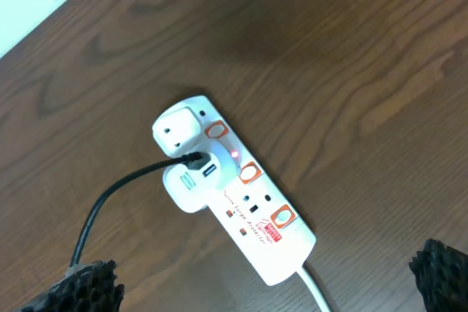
### how much further forward from the gripper tips to the plug at x=177, y=126
[A] 5 inches [B] 9 inches
[B] 9 inches

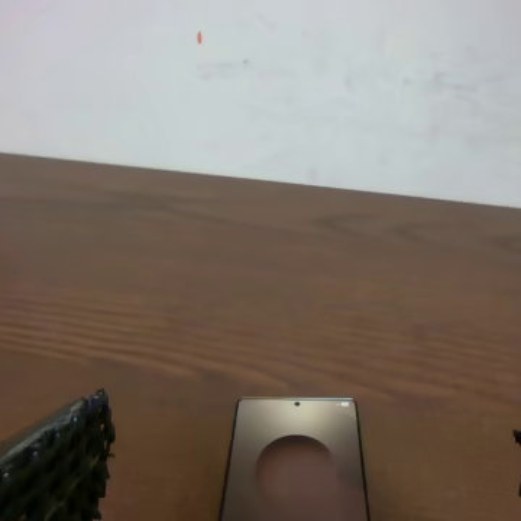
### how much further forward from the gripper tips to the phone at x=297, y=471
[A] 5 inches [B] 9 inches
[A] 5 inches

